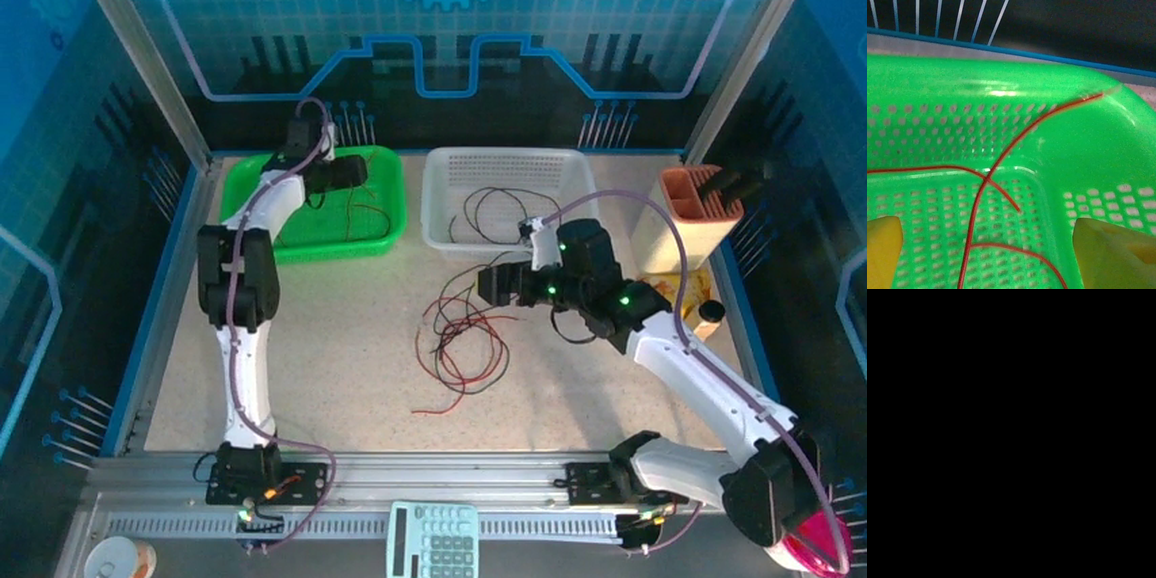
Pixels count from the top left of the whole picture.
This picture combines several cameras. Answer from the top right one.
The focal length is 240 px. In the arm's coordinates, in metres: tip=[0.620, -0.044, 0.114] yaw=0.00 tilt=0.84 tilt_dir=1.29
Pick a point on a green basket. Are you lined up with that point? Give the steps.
Green basket: at (972, 67)
Spot straight below the gripper: (952, 227)
Gap right in the picture ~ -0.009 m (measured in the arm's xy plane; from this camera angle, the point appears right of the landing spot)
Gap up in the picture ~ 0.070 m
Picture right, in the arm's axes = (cos(yaw), sin(yaw)) = (cos(0.00), sin(0.00)) = (1.000, 0.000)
Picture up, in the arm's axes = (-sin(yaw), cos(yaw)) = (0.000, 1.000)
Move = gap right * picture right + gap up * picture up = -0.009 * (1.000, 0.000) + 0.070 * (0.000, 1.000) = (-0.009, 0.070) m
New position = tip + move = (0.620, -0.044) + (-0.009, 0.070) = (0.611, 0.026) m
Distance to move = sqrt((-0.009)**2 + 0.070**2) = 0.071 m
Lined up (within 0.02 m)? 0.071 >= 0.02, so no
